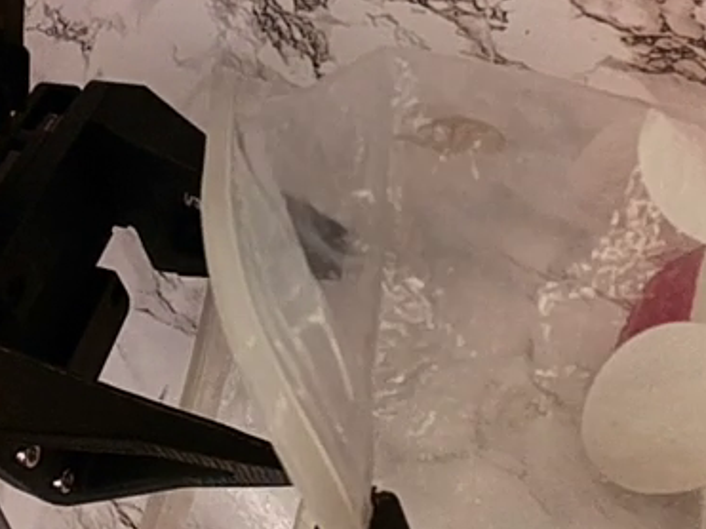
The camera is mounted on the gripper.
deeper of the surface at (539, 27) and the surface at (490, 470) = surface at (539, 27)
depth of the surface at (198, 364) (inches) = 11.3
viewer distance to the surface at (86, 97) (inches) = 6.5
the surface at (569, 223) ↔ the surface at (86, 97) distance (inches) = 6.5
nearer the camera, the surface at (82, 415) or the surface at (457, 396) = surface at (82, 415)
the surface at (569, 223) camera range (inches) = 8.9
